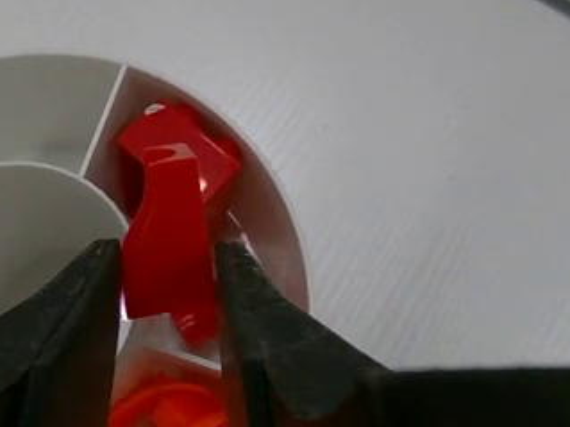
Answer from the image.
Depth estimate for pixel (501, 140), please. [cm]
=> 31.2 centimeters.
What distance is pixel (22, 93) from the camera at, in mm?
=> 201 millimeters.
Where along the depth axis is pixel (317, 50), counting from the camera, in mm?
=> 313 millimeters.
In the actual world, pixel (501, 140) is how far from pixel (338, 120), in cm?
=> 7.0 centimeters.
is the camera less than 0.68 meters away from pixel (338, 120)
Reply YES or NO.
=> YES.
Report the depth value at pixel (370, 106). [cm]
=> 30.9 centimeters.
